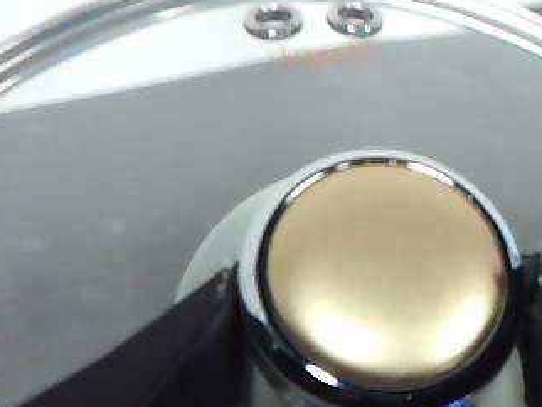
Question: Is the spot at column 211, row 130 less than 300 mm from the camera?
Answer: No

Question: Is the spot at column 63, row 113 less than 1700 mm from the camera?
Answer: Yes

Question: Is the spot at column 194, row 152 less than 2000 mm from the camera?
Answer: Yes

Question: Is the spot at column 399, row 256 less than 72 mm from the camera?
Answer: No

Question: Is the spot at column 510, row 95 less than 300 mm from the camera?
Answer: No

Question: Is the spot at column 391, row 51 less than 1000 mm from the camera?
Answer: Yes

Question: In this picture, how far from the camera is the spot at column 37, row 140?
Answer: ~778 mm

